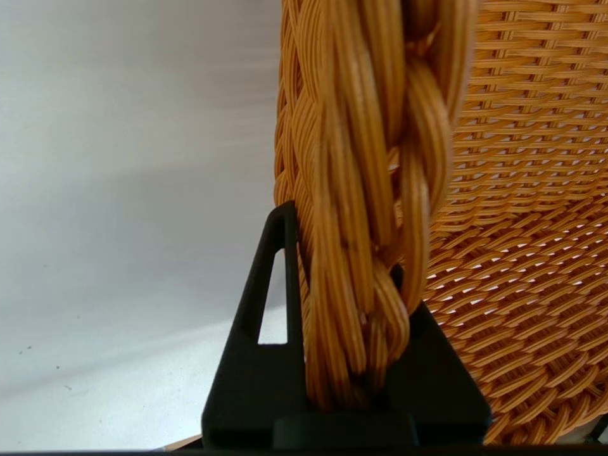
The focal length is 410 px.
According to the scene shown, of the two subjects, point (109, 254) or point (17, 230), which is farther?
point (109, 254)

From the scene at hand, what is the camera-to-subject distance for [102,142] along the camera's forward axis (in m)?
0.156

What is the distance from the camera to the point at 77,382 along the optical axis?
0.688ft

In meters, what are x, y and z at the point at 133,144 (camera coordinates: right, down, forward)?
(-0.068, -0.033, 0.160)

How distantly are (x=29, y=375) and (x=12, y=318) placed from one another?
38 millimetres

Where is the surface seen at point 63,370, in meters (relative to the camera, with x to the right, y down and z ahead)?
(-0.123, 0.073, 0.202)

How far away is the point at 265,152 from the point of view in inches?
7.27

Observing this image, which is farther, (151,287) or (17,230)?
(151,287)

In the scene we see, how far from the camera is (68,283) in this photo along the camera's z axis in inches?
7.06

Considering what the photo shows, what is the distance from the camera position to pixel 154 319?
0.208 m

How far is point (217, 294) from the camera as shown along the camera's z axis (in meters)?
0.215

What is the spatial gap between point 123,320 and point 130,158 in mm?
86

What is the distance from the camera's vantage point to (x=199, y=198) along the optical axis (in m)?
0.183

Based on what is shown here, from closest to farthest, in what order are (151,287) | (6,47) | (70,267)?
(6,47) < (70,267) < (151,287)

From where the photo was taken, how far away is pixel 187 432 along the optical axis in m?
0.266

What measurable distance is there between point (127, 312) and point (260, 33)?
0.143 meters

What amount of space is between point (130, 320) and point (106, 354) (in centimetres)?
2.5

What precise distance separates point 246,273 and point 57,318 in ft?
0.300

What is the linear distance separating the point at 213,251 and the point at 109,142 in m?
0.070

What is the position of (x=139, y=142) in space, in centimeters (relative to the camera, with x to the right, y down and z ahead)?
(-6.6, -3.4, 16.1)

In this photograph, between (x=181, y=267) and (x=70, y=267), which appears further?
(x=181, y=267)

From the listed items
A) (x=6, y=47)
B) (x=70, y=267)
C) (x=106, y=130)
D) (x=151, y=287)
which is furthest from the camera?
(x=151, y=287)

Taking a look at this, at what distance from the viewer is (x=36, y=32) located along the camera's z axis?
0.428 ft
